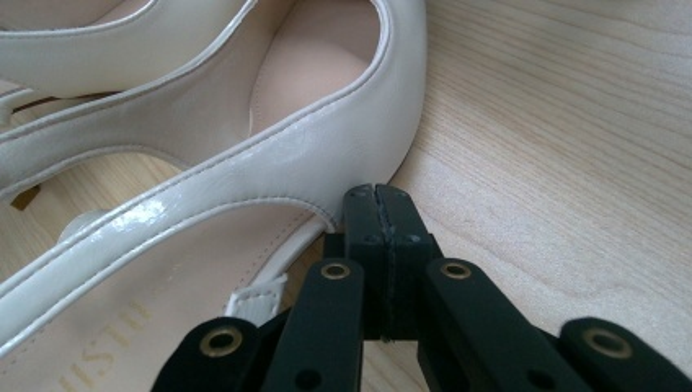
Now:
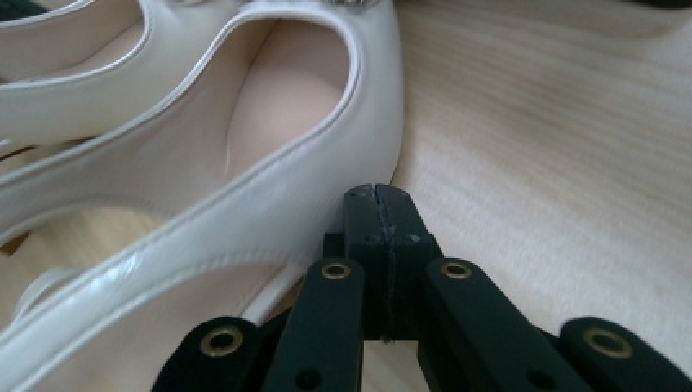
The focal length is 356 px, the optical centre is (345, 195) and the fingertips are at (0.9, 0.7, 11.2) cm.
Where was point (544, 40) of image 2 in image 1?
[533, 1]
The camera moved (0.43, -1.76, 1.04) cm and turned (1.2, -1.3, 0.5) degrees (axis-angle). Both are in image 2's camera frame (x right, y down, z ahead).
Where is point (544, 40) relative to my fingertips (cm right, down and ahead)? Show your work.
In image 1: (533, 1)
Lens distortion: small
Corrected for the turn = (533, 1) rotated by (-1.2, 1.3, -0.5) degrees = (540, 7)
Parallax in y = 7 - 40 = -33 px
Pixels from centre = 7 - 195 = -188 px
Depth = (focal length · move down - pixels from centre · move ahead) / parallax = (356 · (-1.76) - (-188) · 1.04) / (-33) = (-626.56 - (-195.52)) / (-33) = -431.04 / (-33) = 13.1 cm
Right of the camera = (x - centre x) · depth / focal length = (544 - 345) · 13.1 / 356 = 7.3 cm
Down from the camera = (y - centre y) · depth / focal length = (40 - 195) · 13.1 / 356 = -5.7 cm
From the fingertips = (right, down, depth) - fingertips = (7.3, -5.7, 13.1) - (0.9, 0.7, 11.2) = (6.4, -6.4, 1.9) cm
Between the fingers? no
